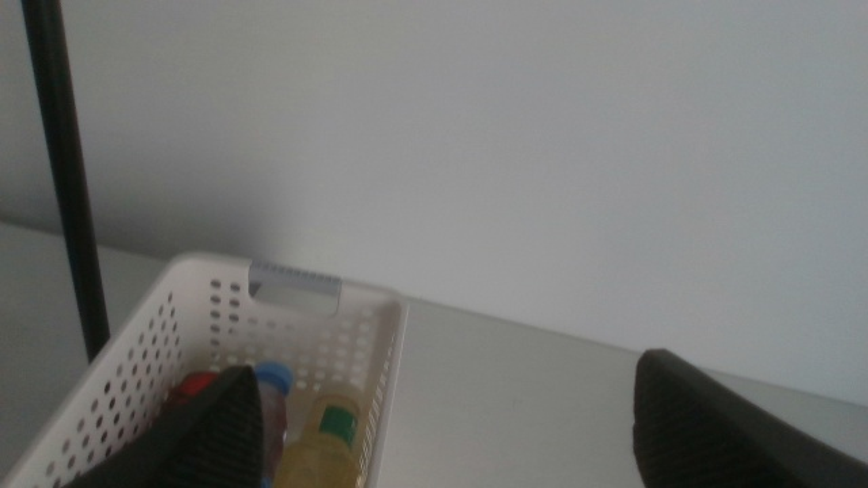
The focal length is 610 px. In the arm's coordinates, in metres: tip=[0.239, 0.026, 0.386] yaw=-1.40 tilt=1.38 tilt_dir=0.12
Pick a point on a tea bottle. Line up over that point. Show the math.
Tea bottle: at (326, 441)
Where the gripper would land: below the image
Error right in the image ≈ -0.026 m
Error up in the image ≈ 0.223 m
Image right, in the arm's axes = (cos(yaw), sin(yaw)) = (cos(-1.40), sin(-1.40)) = (0.170, -0.985)
Image up, in the arm's axes = (-sin(yaw), cos(yaw)) = (0.985, 0.170)
Move = error right · image right + error up · image up = -0.026 · (0.170, -0.985) + 0.223 · (0.985, 0.170) = (0.215, 0.064) m
New position = tip + move = (0.239, 0.026) + (0.215, 0.064) = (0.454, 0.090) m
Distance to move = √(0.215² + 0.064²) = 0.224 m
Lined up before moving (within 0.02 m)? 0.224 ≥ 0.02, so no
